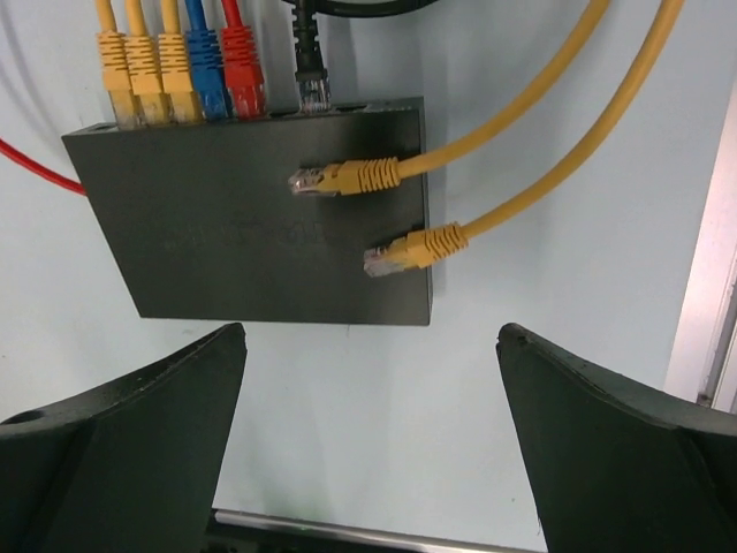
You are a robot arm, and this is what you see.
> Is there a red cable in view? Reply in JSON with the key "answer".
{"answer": "yes"}
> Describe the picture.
A dark box on a pale surface has yellow, blue, red and black cables plugged in along its top edge, while two loose yellow network cables lie across it and two dark gripper fingers show at the bottom.
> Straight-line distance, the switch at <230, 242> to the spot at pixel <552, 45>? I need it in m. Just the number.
0.164
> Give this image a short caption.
Network switch with colourful cables
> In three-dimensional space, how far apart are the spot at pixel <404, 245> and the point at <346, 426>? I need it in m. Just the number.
0.153
